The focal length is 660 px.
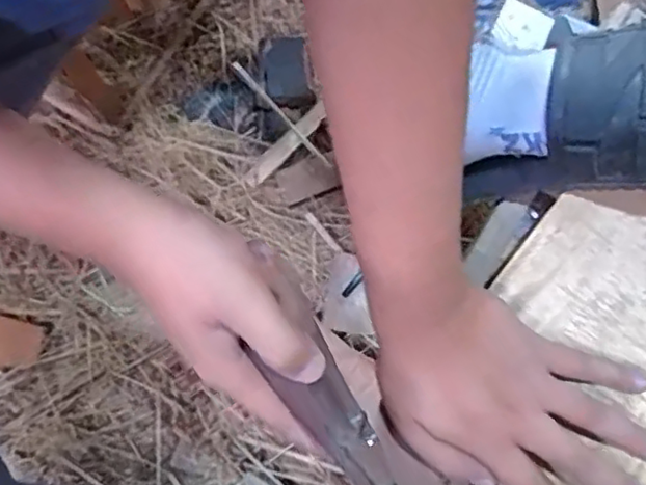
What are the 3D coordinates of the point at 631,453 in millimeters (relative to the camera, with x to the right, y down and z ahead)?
(191, 130, 388)

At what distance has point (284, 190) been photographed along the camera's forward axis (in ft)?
2.434

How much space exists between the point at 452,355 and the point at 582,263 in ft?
0.408

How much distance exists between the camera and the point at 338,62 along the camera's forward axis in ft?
0.964

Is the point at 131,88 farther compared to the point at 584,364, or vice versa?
the point at 131,88

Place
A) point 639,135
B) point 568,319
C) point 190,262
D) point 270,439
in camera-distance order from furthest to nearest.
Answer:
1. point 270,439
2. point 568,319
3. point 639,135
4. point 190,262

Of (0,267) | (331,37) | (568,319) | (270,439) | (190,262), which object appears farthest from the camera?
(0,267)

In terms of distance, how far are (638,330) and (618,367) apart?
1.26 inches

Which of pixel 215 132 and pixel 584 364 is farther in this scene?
pixel 215 132

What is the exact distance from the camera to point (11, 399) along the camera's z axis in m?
0.722

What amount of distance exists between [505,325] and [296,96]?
43.7cm

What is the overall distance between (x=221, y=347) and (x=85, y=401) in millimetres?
452

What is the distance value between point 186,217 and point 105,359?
458mm

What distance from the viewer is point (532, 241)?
0.445m

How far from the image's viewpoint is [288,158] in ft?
2.431

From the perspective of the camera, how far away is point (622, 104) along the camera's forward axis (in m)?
0.386

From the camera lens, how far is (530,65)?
1.351 ft

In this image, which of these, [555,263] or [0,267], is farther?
[0,267]

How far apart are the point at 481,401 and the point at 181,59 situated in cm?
58.7

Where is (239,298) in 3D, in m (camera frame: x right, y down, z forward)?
(-0.039, 0.027, 0.321)

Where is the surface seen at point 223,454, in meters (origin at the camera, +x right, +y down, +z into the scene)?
(-0.101, 0.219, 0.690)

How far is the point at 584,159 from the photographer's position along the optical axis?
406 millimetres

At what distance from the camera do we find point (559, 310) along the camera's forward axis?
1.408 ft
